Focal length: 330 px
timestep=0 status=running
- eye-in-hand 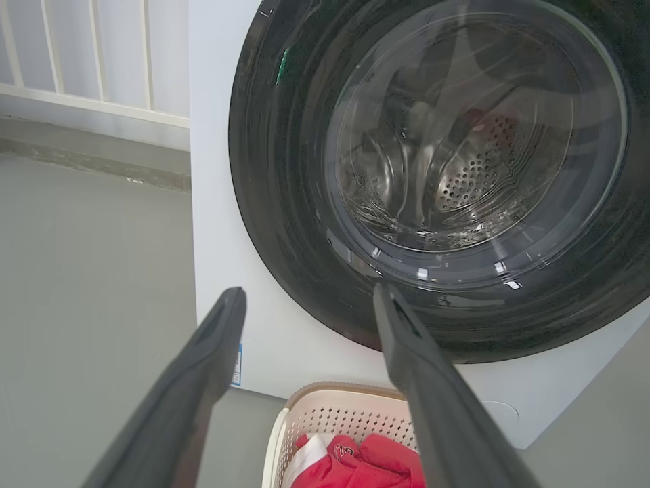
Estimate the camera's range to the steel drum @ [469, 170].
368 mm.
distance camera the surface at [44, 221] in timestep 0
939 mm.
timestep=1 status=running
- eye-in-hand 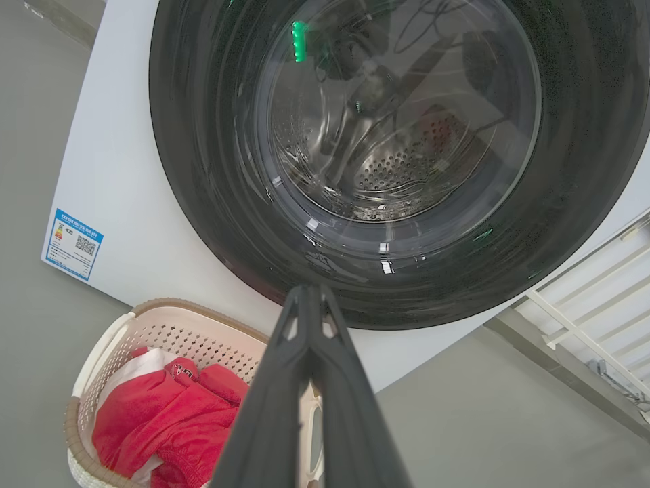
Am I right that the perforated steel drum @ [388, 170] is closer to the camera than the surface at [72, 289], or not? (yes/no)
Yes.
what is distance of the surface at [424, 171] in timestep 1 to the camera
391 mm.
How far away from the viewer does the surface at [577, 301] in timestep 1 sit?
1354 mm.
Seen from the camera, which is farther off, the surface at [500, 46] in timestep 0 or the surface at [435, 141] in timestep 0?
The surface at [435, 141] in timestep 0.
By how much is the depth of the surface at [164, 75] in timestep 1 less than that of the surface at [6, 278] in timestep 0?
438 mm.
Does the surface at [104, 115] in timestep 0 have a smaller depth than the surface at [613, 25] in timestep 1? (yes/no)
No.
